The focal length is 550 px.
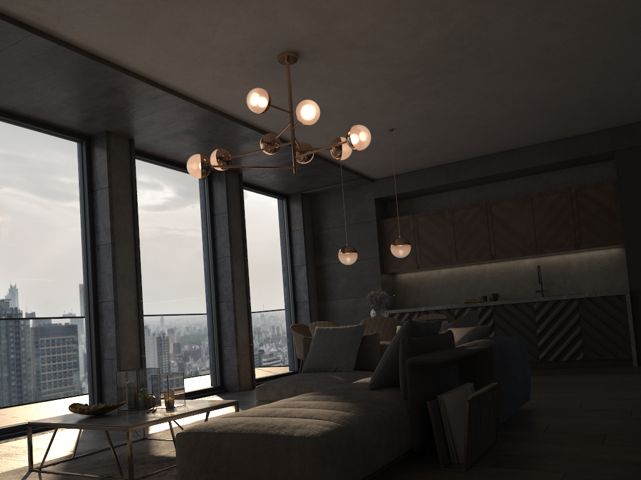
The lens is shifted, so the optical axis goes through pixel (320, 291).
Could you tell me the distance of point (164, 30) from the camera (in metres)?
4.10

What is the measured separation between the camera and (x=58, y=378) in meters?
5.43

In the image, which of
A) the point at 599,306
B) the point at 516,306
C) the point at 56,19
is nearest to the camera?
the point at 56,19

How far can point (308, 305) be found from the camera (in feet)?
29.5

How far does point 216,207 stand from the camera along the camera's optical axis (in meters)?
7.54

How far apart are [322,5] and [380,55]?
94cm

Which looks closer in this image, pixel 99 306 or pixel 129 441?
pixel 129 441

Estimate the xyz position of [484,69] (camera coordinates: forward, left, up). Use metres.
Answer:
(5.15, -1.53, 2.06)

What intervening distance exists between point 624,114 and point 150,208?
5807 mm

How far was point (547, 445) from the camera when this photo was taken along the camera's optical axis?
3175 millimetres

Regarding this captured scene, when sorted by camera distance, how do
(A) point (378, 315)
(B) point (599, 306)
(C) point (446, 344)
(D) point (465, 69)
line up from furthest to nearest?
(B) point (599, 306) → (A) point (378, 315) → (D) point (465, 69) → (C) point (446, 344)

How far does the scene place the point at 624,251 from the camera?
7448 millimetres

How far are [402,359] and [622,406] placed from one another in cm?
223

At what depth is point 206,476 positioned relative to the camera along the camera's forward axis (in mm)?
2504

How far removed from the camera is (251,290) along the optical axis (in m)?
8.23

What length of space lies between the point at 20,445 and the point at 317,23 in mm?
4057

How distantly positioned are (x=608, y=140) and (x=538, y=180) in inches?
43.1

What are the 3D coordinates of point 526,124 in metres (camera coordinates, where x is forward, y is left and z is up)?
(6.76, -2.52, 2.03)

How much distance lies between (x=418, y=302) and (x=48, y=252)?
5517 mm

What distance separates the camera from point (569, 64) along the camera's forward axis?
17.0 feet

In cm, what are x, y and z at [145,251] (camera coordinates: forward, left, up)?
(654, 207, 46)

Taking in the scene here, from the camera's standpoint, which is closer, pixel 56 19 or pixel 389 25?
pixel 56 19
